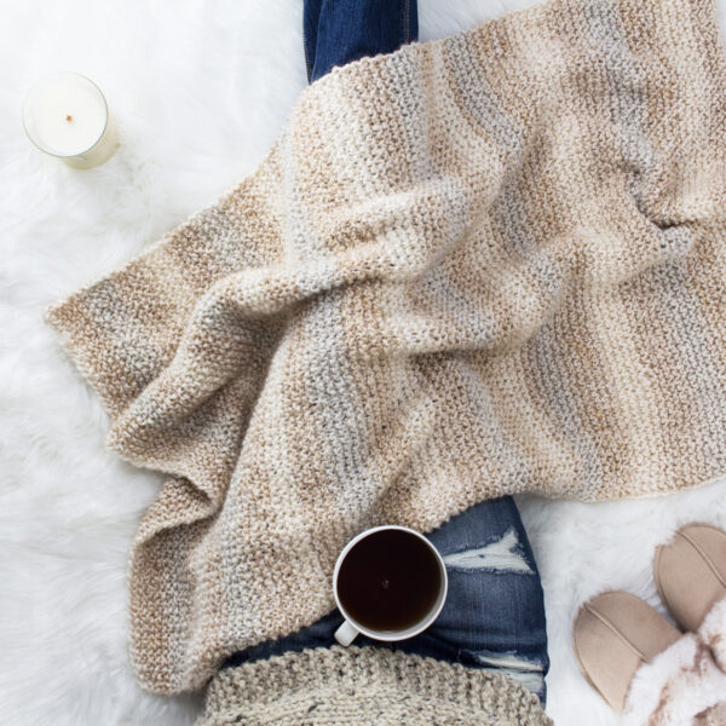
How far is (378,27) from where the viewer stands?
31.9 inches

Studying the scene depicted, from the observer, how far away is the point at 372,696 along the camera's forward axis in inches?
27.8

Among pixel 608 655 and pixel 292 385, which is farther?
pixel 608 655

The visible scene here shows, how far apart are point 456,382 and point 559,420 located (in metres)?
0.16

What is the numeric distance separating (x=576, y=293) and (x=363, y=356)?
1.01 ft

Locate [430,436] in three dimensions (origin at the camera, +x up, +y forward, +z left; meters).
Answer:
(-0.08, 0.78, -0.08)

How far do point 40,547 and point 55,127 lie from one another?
18.4 inches

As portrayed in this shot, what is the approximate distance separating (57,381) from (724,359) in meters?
0.81

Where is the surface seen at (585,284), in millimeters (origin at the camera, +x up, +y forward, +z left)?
(96, 859, -274)

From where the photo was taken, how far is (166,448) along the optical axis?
2.63 feet

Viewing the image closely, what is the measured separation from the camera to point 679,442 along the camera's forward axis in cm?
87

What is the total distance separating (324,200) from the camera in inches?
29.7

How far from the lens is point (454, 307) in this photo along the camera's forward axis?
80 centimetres

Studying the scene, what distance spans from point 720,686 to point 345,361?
2.02ft

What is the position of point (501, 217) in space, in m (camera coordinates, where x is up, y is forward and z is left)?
(0.18, 0.85, -0.17)

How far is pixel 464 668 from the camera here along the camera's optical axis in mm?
745

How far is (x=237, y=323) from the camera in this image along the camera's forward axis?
2.54ft

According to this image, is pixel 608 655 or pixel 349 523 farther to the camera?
pixel 608 655

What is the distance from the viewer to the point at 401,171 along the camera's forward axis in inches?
29.8

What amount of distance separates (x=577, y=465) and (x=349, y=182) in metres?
0.43
